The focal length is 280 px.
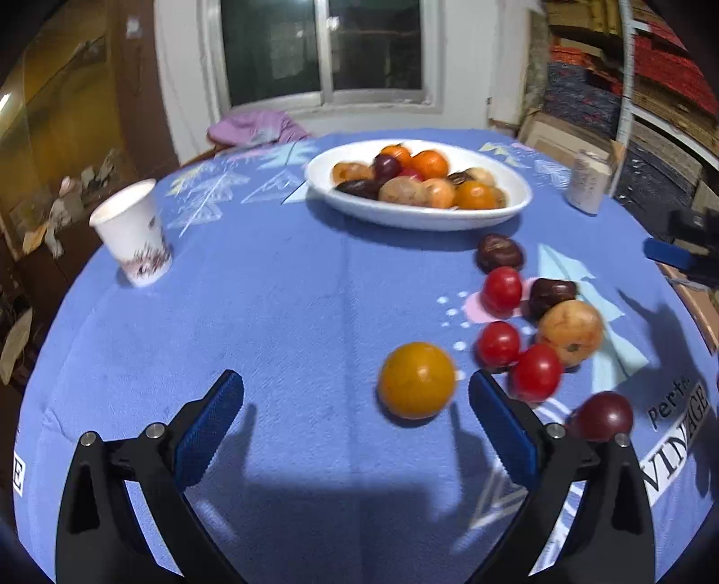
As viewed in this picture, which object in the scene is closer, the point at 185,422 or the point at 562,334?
the point at 185,422

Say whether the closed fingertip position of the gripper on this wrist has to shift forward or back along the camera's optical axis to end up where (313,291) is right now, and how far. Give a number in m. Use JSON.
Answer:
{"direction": "forward", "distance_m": 0.065}

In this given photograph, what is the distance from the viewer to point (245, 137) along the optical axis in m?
0.888

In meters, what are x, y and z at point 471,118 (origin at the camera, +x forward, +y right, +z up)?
(1.199, 0.640, 0.979)

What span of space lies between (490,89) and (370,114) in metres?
0.704

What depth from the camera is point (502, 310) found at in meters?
0.165

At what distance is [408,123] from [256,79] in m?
0.831

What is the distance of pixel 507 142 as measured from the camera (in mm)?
500

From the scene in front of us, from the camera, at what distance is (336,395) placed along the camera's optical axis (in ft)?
0.459

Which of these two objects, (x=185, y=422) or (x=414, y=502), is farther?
(x=414, y=502)

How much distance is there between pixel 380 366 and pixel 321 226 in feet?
0.518

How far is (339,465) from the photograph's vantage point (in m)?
0.112

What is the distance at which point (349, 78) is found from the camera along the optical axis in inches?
43.11

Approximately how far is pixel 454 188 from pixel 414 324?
15.3cm

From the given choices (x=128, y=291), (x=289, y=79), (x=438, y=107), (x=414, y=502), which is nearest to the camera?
(x=414, y=502)

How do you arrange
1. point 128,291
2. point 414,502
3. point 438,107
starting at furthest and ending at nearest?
point 438,107 > point 128,291 > point 414,502

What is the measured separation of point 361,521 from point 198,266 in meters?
0.236

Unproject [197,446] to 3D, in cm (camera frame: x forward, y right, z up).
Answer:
(6.7, -4.9, -4.7)

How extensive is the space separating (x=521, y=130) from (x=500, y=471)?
1719mm

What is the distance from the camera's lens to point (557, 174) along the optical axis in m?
0.392

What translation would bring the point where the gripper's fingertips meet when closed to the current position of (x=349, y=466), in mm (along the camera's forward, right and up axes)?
(-18, -2, -45)

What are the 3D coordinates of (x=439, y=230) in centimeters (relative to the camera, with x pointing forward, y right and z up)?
(22.2, 7.1, 5.5)

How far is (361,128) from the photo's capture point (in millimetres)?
1198

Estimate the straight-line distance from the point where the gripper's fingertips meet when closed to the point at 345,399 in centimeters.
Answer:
2.1

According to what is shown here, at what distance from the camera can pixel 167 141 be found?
3.093 feet

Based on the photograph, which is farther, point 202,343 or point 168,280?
point 168,280

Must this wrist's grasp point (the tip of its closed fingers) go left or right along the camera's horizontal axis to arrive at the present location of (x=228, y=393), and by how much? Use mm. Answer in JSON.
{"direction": "left", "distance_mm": 49}
